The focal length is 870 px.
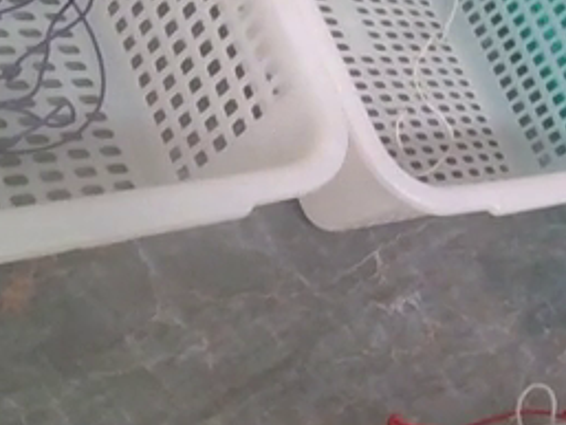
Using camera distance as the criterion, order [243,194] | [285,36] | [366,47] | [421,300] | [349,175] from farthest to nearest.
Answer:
[366,47], [421,300], [349,175], [285,36], [243,194]

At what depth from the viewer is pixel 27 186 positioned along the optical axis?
0.396 metres

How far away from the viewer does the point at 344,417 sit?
424 mm

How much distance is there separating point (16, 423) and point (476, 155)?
13.12 inches

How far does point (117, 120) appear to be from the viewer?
0.434 m

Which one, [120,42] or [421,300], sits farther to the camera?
[421,300]

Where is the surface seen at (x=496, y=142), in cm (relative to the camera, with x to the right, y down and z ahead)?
(14.4, -4.8, 57.6)

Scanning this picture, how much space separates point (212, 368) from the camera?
1.320 feet

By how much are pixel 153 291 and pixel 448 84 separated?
272 millimetres

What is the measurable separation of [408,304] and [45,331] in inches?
7.78

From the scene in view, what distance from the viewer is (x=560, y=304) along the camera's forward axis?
542mm

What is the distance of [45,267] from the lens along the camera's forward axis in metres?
0.389

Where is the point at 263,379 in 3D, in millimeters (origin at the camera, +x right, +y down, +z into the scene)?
(-9, 80, 412)

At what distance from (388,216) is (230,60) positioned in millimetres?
114

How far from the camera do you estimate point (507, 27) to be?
58.8 cm

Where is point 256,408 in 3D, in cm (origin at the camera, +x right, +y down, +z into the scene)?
(-1.2, 9.1, 40.3)

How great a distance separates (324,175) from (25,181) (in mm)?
137

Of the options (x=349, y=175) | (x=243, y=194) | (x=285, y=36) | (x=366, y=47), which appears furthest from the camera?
(x=366, y=47)

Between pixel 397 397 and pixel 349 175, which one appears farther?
pixel 397 397

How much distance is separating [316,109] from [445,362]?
0.183m

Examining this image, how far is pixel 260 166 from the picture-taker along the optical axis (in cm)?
38.1

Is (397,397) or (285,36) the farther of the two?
(397,397)

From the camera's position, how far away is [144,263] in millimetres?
412
